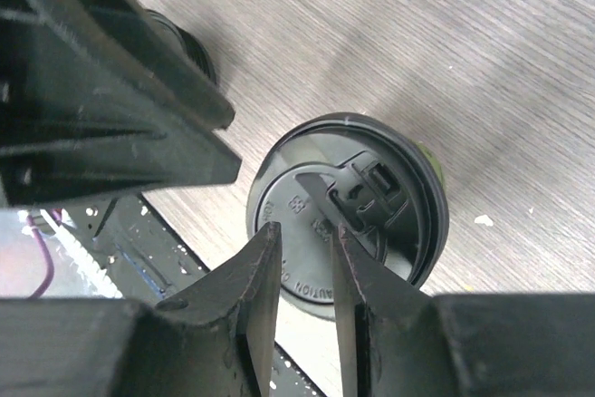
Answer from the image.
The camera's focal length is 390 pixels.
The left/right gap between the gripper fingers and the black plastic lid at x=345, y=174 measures 1.6 centimetres right.
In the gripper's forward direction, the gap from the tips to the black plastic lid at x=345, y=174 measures 1.9 centimetres.
